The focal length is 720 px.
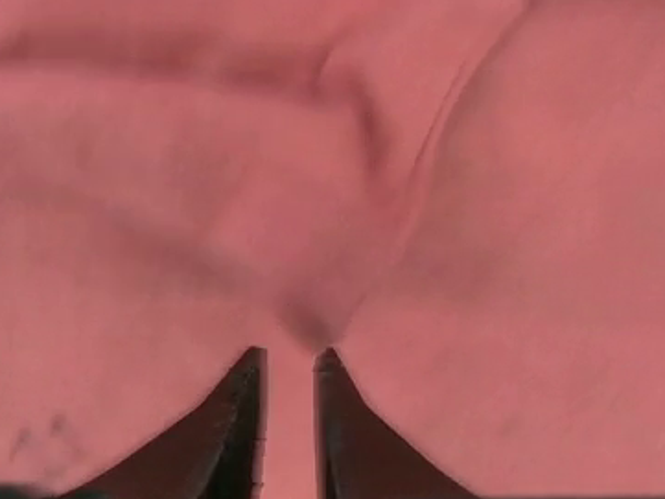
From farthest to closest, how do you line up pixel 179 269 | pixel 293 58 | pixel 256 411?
pixel 179 269
pixel 293 58
pixel 256 411

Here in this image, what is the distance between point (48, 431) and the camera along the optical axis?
0.217m

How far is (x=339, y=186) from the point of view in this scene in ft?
0.596

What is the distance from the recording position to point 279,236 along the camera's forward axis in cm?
18.7

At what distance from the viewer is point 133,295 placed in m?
0.200

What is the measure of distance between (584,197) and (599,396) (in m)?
0.057

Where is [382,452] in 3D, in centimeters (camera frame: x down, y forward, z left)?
(2.7, 9.5, -0.7)

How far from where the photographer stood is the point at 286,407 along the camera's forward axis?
0.207 m

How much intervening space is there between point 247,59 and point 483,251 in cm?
7.7

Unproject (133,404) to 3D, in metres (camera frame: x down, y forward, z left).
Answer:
(0.046, 0.211, 0.059)

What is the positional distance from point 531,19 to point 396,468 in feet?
0.393

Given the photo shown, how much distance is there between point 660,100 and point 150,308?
142mm

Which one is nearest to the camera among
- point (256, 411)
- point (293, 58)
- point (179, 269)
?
point (256, 411)

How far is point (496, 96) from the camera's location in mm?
175

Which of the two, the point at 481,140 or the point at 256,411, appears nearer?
the point at 256,411

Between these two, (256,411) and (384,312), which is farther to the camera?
(384,312)

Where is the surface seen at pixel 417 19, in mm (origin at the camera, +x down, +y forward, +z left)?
(-53, 170, -20)

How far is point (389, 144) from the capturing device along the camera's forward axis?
0.179 meters

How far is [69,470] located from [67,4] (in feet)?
0.451

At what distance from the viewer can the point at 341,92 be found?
17.6 centimetres

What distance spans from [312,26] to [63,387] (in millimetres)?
127

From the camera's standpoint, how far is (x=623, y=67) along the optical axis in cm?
17.1
